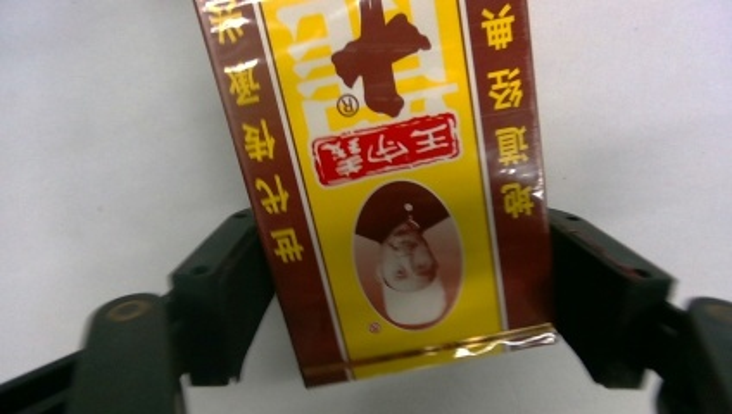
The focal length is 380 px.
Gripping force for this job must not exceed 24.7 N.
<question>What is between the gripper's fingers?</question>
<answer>A yellow and brown packet with Chinese writing</answer>
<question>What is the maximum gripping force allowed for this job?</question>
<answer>24.7 N</answer>
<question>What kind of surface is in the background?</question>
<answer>A plain white surface</answer>
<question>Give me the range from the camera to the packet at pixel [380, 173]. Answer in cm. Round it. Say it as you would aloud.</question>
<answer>seven centimetres</answer>
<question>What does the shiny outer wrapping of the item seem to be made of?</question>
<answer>Clear plastic film</answer>
